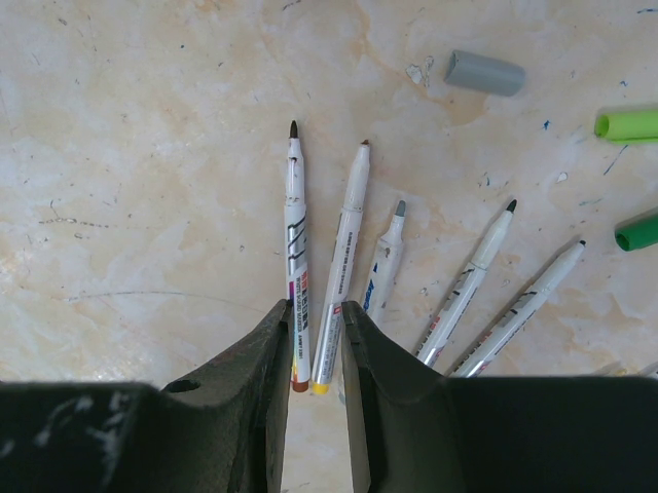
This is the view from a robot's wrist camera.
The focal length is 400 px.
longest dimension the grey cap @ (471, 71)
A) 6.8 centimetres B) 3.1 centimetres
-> B)
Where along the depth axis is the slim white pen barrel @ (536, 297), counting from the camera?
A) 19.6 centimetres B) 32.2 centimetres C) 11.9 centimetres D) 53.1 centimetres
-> A)
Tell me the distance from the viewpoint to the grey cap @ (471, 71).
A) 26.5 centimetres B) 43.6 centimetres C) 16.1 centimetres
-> C)
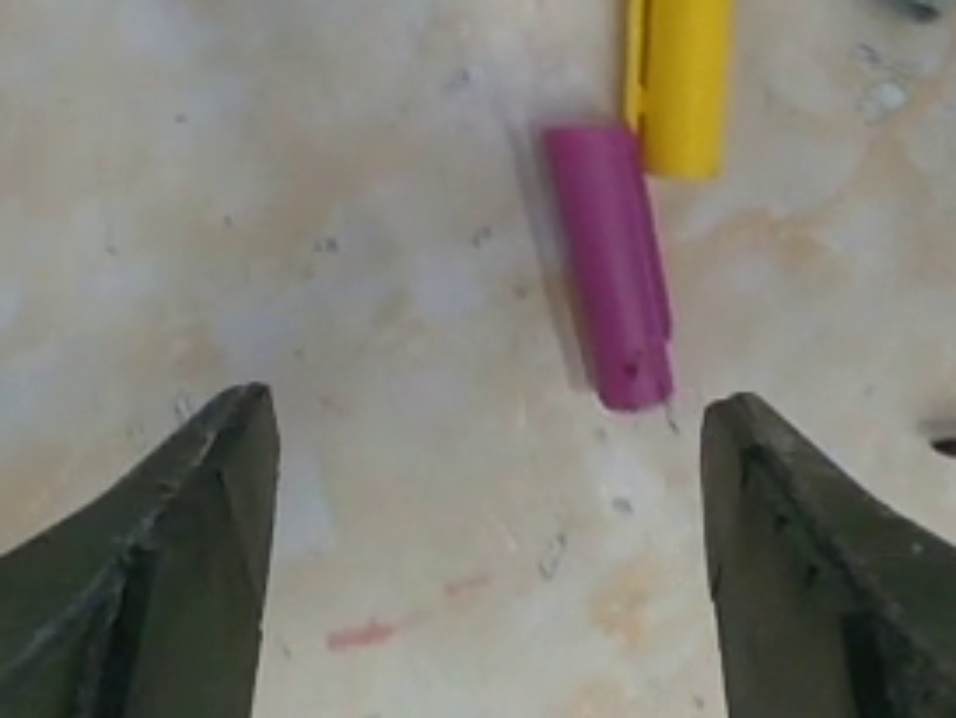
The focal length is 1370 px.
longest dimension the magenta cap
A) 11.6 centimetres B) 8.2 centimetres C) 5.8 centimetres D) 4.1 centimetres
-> D)
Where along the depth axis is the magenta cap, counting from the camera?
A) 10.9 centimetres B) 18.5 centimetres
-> B)
